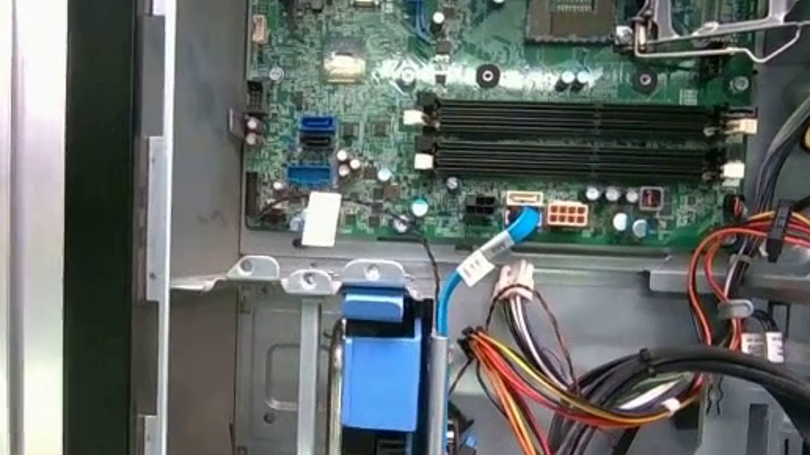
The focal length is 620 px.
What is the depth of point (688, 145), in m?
0.293
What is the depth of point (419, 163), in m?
0.286
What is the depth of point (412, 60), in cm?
30.6
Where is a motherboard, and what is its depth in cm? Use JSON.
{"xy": [448, 77], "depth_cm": 30.5}
